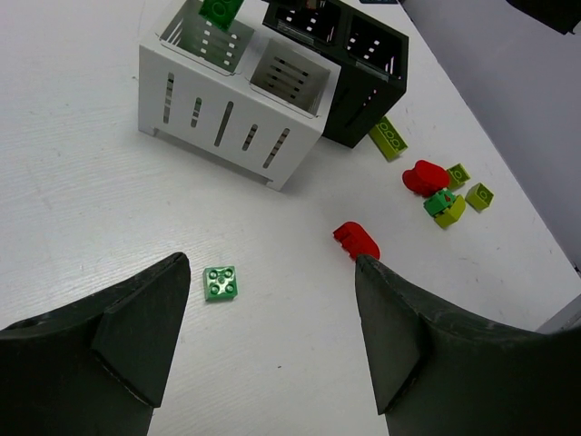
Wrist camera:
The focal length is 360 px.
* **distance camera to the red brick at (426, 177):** 52.8 cm
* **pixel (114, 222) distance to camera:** 37.9 cm
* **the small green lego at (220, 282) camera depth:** 37.6 cm
